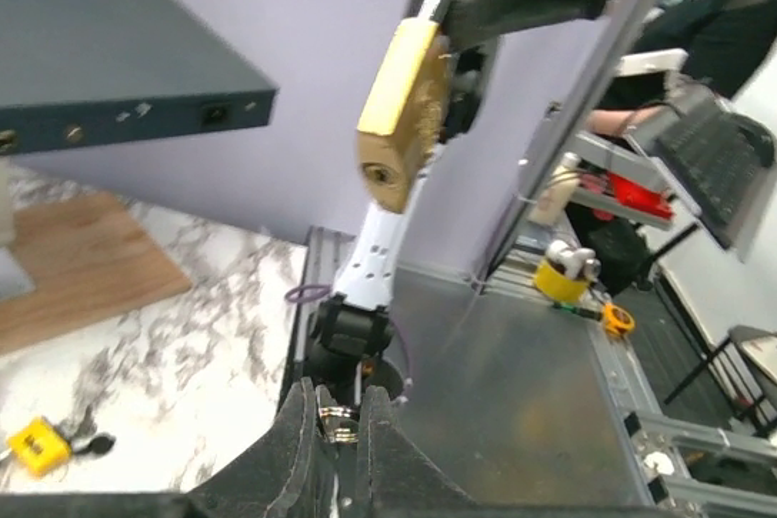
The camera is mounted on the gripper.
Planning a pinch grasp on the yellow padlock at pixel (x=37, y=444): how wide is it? Approx. 47 millimetres
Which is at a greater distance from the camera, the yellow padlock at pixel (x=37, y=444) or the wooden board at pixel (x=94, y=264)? The wooden board
